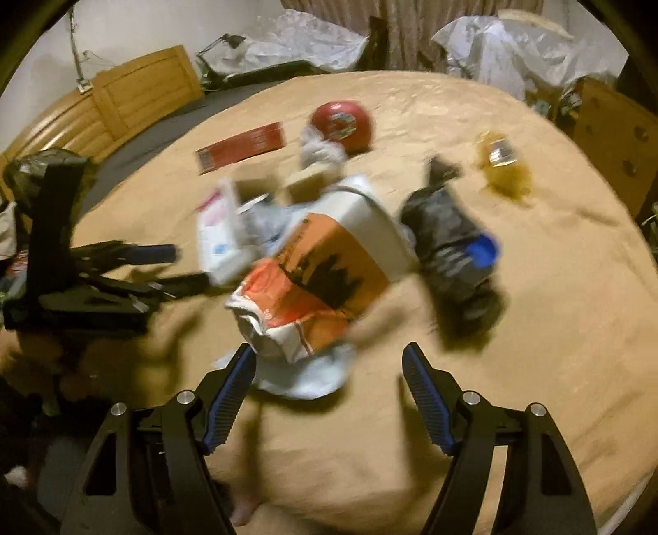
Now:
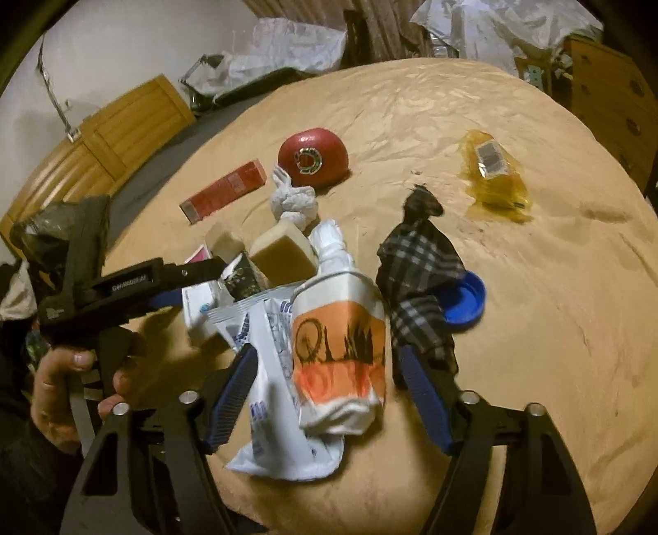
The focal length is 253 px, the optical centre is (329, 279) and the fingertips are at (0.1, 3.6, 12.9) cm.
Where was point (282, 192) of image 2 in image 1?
[314, 146]
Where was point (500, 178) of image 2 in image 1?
[512, 166]
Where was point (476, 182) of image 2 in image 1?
[487, 172]
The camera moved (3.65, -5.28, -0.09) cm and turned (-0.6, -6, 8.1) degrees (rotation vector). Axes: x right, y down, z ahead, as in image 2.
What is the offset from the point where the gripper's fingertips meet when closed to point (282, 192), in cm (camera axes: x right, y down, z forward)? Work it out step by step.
Same point in image 1: (314, 146)
Lens distortion: too large to triangulate
Estimated depth ~ 22.9 cm
Right of the camera ~ -4.5 cm
Down from the camera ~ -8.2 cm
Offset = (right, down, depth) - fingertips = (-4.5, -8.2, 22.9) - (0.1, 3.6, 12.9) = (-4.6, -11.8, 10.0) cm
Is that point where the fingertips would close? no
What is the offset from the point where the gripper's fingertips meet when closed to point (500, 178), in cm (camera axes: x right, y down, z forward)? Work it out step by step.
Same point in image 1: (512, 166)
Lens distortion: too large to triangulate
Estimated depth ~ 16.0 cm
Right of the camera ~ 14.0 cm
Down from the camera ~ -8.2 cm
Offset = (right, down, depth) - fingertips = (14.0, -8.2, 16.0) - (0.1, 3.6, 12.9) = (13.9, -11.8, 3.1) cm
Is that point where the fingertips would close? no
